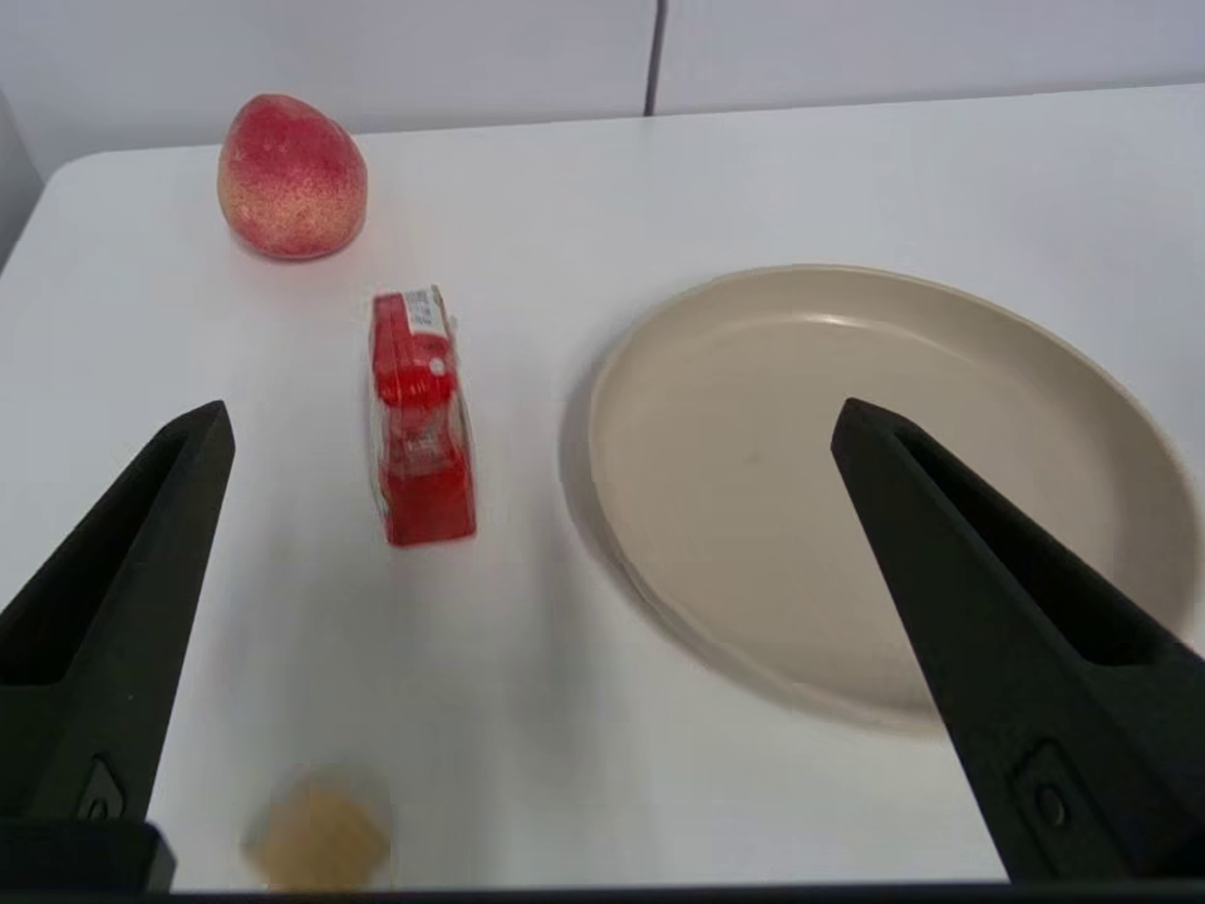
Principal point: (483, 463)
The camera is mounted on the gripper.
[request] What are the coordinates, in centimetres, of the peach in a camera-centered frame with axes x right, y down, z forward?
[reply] (-9.3, -13.4, 38.7)
